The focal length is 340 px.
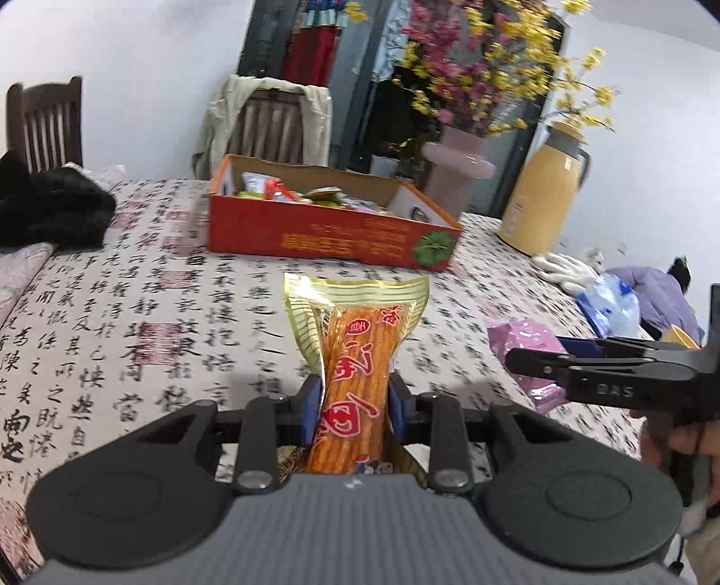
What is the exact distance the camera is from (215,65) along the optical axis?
1.325 metres

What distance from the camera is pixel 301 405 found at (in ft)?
0.338

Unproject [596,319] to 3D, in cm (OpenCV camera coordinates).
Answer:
(40.6, 3.5, 46.1)

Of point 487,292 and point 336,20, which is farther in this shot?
point 336,20

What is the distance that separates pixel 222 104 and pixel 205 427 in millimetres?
1319

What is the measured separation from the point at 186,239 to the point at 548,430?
40.8 centimetres

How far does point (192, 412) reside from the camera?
0.280 ft

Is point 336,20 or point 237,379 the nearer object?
point 237,379

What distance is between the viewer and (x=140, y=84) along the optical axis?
115.6 cm

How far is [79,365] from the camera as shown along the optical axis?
185 millimetres

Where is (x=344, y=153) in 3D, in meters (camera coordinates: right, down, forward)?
(-0.063, -0.917, 1.979)

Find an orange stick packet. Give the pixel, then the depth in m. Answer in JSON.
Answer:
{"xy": [356, 360], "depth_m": 0.147}

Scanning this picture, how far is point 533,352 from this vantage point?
0.189m

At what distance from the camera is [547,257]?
2.068 ft

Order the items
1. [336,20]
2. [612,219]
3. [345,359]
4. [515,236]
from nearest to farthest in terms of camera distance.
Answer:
[345,359]
[515,236]
[336,20]
[612,219]

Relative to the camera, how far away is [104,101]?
3.512ft

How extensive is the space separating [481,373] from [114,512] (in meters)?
0.309

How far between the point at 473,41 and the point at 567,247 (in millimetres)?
2533
